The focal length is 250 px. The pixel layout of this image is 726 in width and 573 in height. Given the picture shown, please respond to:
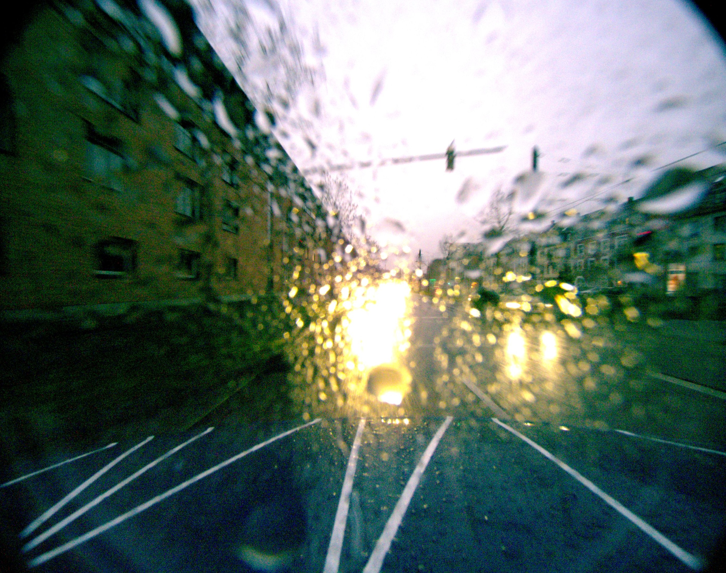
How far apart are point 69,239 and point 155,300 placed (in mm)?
3793

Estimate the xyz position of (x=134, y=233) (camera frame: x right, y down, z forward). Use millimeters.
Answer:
(-9398, -2283, 10428)

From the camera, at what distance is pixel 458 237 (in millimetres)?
30297

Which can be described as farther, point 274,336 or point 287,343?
point 274,336

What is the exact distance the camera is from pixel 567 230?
5558 cm

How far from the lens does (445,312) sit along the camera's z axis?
13.5m

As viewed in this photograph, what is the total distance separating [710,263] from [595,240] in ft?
58.6

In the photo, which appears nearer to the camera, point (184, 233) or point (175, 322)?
point (175, 322)

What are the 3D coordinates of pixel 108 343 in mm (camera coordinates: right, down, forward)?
(-6125, 1305, 6093)

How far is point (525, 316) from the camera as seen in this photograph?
9737 millimetres

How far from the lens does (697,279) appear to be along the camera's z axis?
3239cm

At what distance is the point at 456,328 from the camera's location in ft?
29.2

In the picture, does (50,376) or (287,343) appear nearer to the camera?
(50,376)

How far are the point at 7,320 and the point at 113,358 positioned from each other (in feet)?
16.7

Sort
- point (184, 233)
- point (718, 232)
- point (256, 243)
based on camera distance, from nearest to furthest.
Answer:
point (184, 233) → point (256, 243) → point (718, 232)

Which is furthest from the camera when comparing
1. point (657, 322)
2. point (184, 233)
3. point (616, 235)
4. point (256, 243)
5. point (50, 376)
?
point (616, 235)

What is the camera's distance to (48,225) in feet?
25.4

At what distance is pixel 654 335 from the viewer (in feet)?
24.5

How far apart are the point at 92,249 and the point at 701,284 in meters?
56.7

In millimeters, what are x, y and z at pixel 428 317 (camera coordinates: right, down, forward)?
(3045, 1305, 12029)

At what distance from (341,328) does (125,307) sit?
340 inches

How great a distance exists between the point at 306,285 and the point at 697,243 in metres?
50.4

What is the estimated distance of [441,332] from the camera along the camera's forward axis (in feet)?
27.1
